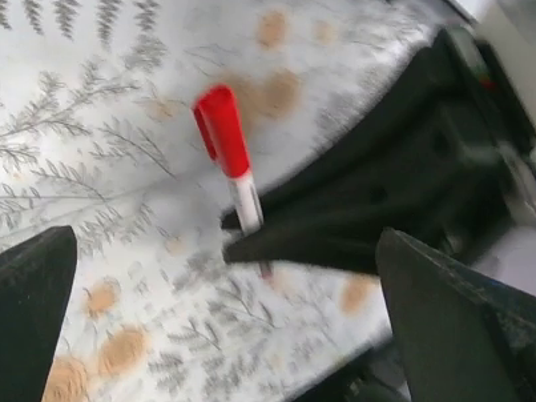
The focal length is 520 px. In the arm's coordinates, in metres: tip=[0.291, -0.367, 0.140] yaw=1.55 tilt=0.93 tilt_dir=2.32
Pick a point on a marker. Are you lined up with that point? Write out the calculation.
Marker: at (217, 113)
Where the gripper would land, going straight down: (47, 164)
Gap right in the image ≈ 0.018 m
Gap up in the image ≈ 0.031 m
Image right, in the arm's axes = (cos(yaw), sin(yaw)) = (cos(1.55), sin(1.55)) = (0.021, 1.000)
Image up, in the arm's axes = (-sin(yaw), cos(yaw)) = (-1.000, 0.021)
Move = gap right × image right + gap up × image up = 0.018 × (0.021, 1.000) + 0.031 × (-1.000, 0.021) = (-0.031, 0.019) m
New position = tip + move = (0.291, -0.367) + (-0.031, 0.019) = (0.260, -0.348) m
Length of the move = √((-0.031)² + 0.019²) = 0.036 m
Lined up (within 0.02 m)? 0.036 ≥ 0.02, so no
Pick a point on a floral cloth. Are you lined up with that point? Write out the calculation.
Floral cloth: at (53, 0)
Where the gripper would land, going straight down: (47, 164)
Gap right in the image ≈ 0.009 m
Gap up in the image ≈ 0.068 m
Image right, in the arm's axes = (cos(yaw), sin(yaw)) = (cos(1.55), sin(1.55)) = (0.021, 1.000)
Image up, in the arm's axes = (-sin(yaw), cos(yaw)) = (-1.000, 0.021)
Move = gap right × image right + gap up × image up = 0.009 × (0.021, 1.000) + 0.068 × (-1.000, 0.021) = (-0.068, 0.010) m
New position = tip + move = (0.291, -0.367) + (-0.068, 0.010) = (0.223, -0.357) m
Length of the move = √((-0.068)² + 0.010²) = 0.069 m
Lined up (within 0.02 m)? 0.069 ≥ 0.02, so no
